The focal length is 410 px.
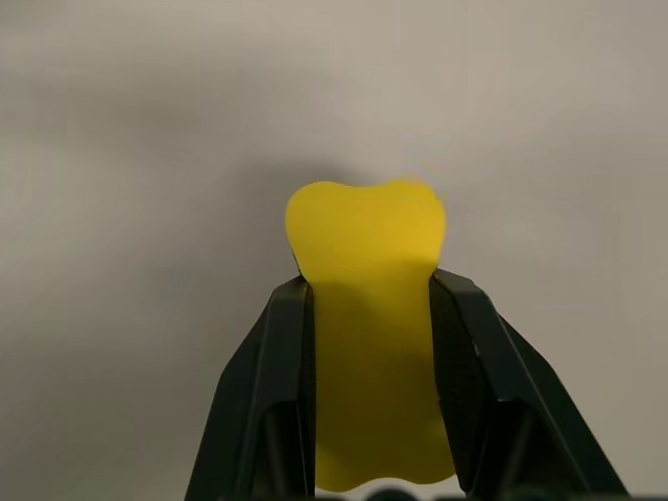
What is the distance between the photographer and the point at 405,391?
86mm

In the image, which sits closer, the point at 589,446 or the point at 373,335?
the point at 589,446

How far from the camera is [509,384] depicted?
2.42 inches

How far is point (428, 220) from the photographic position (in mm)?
94

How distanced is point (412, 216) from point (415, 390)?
38mm

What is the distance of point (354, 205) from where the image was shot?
9.6 centimetres

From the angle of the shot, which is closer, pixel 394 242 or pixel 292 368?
pixel 292 368

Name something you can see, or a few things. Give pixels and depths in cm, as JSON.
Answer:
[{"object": "eraser", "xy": [367, 314], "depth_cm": 8.8}]

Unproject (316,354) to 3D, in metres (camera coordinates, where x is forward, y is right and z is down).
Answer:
(0.087, -0.002, 0.022)

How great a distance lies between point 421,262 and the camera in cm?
9.1

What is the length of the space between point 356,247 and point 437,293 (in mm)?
20

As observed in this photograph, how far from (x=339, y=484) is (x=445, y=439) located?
0.92 inches

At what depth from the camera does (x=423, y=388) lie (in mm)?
86

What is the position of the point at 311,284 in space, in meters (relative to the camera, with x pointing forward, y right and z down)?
(0.089, -0.004, 0.007)

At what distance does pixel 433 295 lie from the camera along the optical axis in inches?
3.43

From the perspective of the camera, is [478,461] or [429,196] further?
[429,196]

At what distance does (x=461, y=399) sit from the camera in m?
0.070
